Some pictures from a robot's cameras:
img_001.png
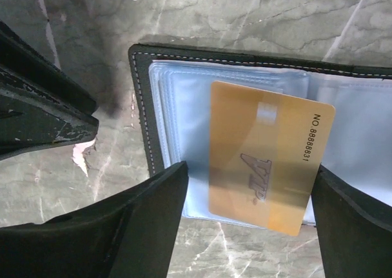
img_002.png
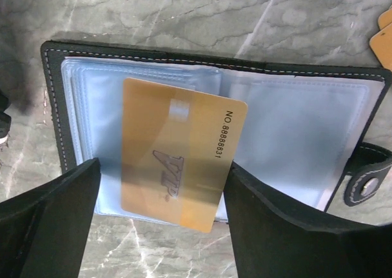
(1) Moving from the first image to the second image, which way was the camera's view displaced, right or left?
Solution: right
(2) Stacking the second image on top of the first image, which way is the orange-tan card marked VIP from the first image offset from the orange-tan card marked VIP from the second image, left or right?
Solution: right
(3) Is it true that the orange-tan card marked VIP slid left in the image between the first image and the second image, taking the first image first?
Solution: yes
